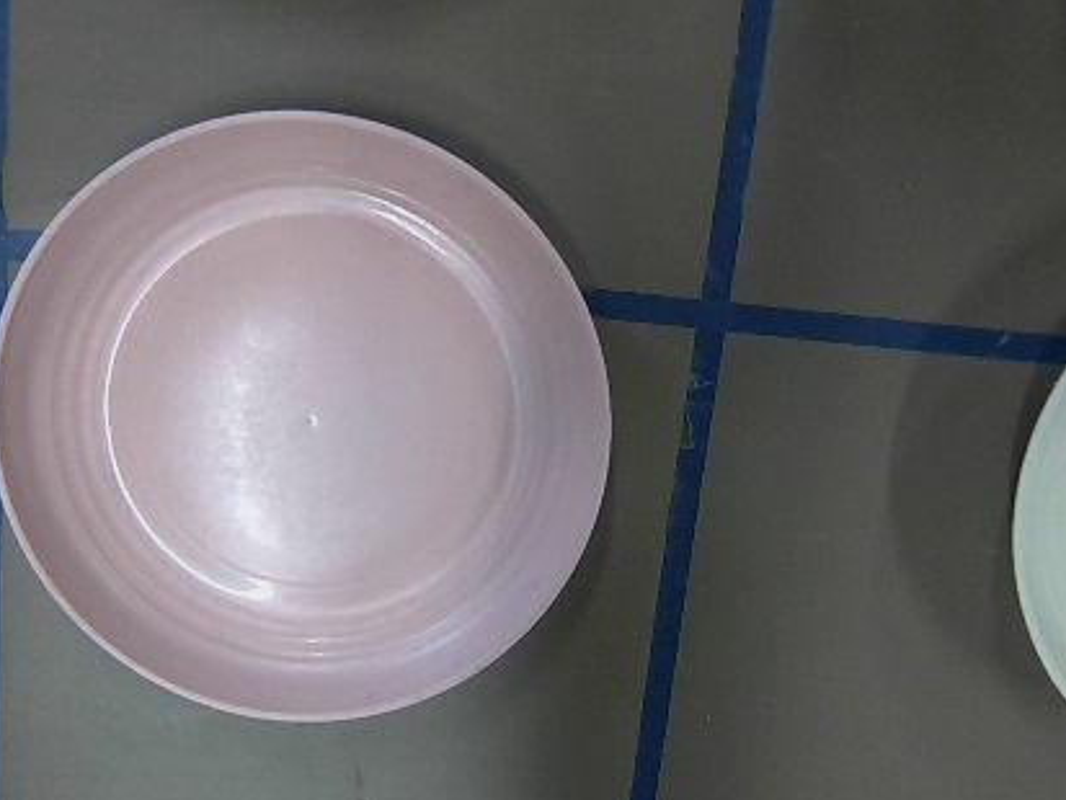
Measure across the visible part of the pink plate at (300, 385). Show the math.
Real size ≈ 20.5 cm
Edges: (299, 112), (299, 718)
Size in pixels = 718 − 112 = 606 px
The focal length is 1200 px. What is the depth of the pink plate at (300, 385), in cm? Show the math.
Depth = focal length × real size ÷ size in pixels = 1200 × 20.5 ÷ 606 = 40.6 cm
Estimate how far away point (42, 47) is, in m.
0.388
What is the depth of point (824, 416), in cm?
42.1
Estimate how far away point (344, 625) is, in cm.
42.7
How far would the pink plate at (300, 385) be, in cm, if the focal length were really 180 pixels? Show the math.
Depth = focal length × real size ÷ size in pixels = 180 × 20.5 ÷ 606 = 6.1 cm
